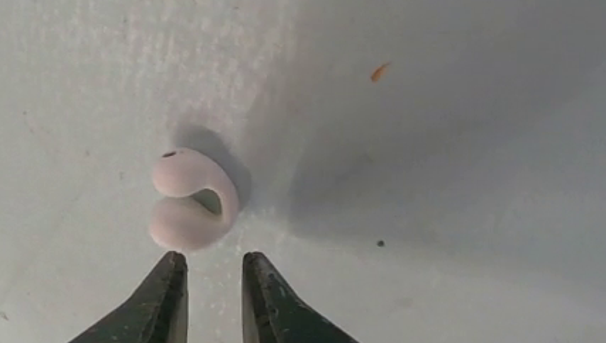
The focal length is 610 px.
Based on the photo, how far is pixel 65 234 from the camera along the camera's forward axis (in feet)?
0.617

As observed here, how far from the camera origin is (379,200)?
144mm

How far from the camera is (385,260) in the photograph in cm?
15.4

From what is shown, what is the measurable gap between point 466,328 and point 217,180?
72mm

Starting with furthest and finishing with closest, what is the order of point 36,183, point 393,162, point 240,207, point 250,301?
1. point 36,183
2. point 240,207
3. point 393,162
4. point 250,301

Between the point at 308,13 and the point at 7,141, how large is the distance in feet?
0.337

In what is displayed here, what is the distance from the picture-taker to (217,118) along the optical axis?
0.145 m

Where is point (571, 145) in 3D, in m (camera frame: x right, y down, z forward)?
(0.050, -0.005, 0.124)

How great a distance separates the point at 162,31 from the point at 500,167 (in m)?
0.078

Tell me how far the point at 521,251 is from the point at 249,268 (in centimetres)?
6.0

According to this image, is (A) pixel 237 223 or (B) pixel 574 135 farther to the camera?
(A) pixel 237 223

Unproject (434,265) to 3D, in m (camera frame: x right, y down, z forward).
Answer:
(0.031, 0.022, 0.150)

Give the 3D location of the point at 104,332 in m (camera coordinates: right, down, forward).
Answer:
(-0.031, 0.025, 0.090)

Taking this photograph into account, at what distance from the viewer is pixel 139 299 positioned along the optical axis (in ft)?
0.347

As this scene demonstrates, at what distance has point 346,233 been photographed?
0.152 meters

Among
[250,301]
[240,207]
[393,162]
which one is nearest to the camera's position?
[250,301]

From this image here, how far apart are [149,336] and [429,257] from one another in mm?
80

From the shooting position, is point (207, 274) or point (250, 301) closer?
point (250, 301)

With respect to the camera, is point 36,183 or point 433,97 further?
point 36,183

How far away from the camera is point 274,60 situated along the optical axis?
132 mm

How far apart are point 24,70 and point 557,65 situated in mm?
125

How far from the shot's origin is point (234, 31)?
13.1cm

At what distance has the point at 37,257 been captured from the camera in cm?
20.1
